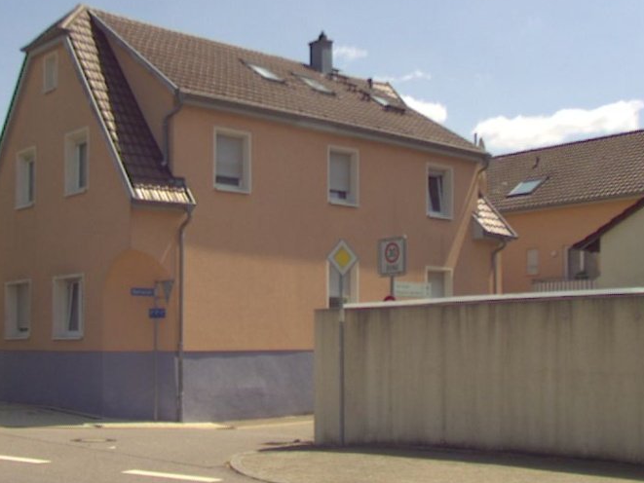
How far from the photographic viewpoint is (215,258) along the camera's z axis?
2184 cm

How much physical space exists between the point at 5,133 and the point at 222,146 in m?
6.33

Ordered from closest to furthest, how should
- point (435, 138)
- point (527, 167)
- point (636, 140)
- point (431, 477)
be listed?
point (431, 477) < point (435, 138) < point (636, 140) < point (527, 167)

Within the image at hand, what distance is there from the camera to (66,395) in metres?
21.9

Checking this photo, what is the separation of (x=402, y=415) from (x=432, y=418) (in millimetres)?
487

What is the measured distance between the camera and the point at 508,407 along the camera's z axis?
40.9 feet

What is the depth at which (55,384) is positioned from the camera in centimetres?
2230

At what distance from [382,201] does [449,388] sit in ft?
42.8

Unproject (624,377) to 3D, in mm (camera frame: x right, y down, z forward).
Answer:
(3411, 1529, 11463)

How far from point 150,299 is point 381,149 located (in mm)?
8113

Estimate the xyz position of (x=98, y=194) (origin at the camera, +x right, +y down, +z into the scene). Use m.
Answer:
(-4.96, -1.03, 21.31)

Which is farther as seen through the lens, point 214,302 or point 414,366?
point 214,302

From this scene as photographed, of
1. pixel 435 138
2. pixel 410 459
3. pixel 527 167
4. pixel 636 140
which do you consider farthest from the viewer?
pixel 527 167

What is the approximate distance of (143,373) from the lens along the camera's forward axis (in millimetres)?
20807

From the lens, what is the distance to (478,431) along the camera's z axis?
41.8 ft

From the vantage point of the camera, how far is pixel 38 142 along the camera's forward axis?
23.6 m

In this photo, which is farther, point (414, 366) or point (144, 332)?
point (144, 332)

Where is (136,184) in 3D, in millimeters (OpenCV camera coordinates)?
(-3973, -1183, 20588)

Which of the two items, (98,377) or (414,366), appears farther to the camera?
(98,377)

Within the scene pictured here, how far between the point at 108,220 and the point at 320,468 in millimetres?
10546

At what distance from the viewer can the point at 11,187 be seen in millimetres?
24721

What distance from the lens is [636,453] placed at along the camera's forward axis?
11.3 metres

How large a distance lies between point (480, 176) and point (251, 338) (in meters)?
9.47
